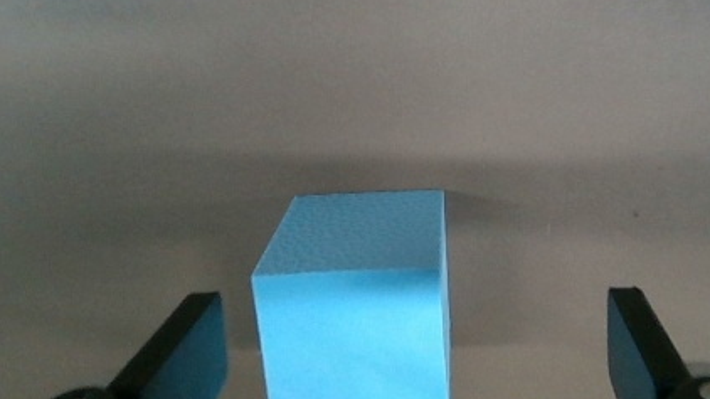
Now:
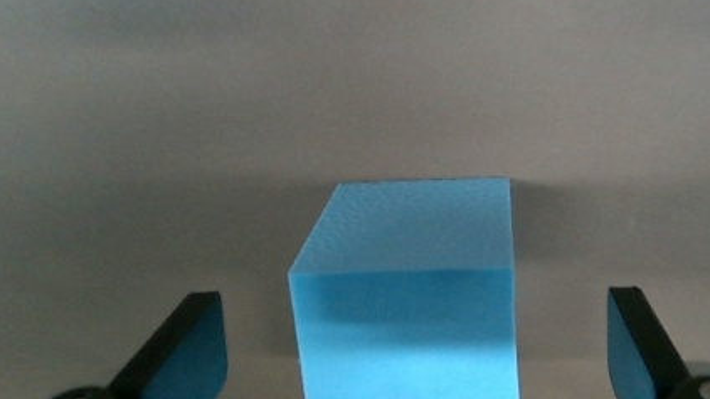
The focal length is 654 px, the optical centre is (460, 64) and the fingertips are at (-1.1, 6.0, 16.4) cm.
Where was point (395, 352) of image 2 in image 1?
[343, 341]
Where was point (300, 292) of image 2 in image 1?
[262, 292]
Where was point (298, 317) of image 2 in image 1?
[260, 314]
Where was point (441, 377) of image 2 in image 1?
[383, 362]
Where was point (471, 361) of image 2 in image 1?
[409, 347]
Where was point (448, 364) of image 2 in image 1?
[388, 349]
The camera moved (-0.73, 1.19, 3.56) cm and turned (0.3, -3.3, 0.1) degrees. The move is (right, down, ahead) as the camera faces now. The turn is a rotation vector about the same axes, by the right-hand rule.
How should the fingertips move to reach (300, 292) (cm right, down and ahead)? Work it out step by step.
In image 1: (262, 292)
Lens distortion: small
Without the rotation = (262, 292) rotated by (-0.3, 3.3, -0.1) degrees = (303, 293)
Disparity in x = 303 - 300 = 3 px, too small to triangulate
Estimated depth ≈ 16.6 cm
Right of the camera = (x - centre x) × depth / focal length = (300 - 460) × 16.6 / 654 = -4.1 cm
Down from the camera = (y - centre y) × depth / focal length = (292 - 64) × 16.6 / 654 = 5.8 cm
Offset = (right, down, depth) - fingertips = (-4.1, 5.8, 16.6) - (-1.1, 6.0, 16.4) = (-3.0, -0.2, 0.2) cm
Is that point where the fingertips would close? maybe
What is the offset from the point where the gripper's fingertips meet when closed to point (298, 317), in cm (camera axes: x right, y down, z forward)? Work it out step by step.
In image 1: (260, 314)
Lens distortion: small
Without the rotation = (260, 314) rotated by (-0.3, 3.3, -0.1) degrees = (301, 314)
Disparity in x = 301 - 298 = 3 px, too small to triangulate
Estimated depth ≈ 16.7 cm
Right of the camera = (x - centre x) × depth / focal length = (298 - 460) × 16.7 / 654 = -4.1 cm
Down from the camera = (y - centre y) × depth / focal length = (317 - 64) × 16.7 / 654 = 6.5 cm
Offset = (right, down, depth) - fingertips = (-4.1, 6.5, 16.7) - (-1.1, 6.0, 16.4) = (-3.0, 0.5, 0.3) cm
Is that point where the fingertips would close? maybe
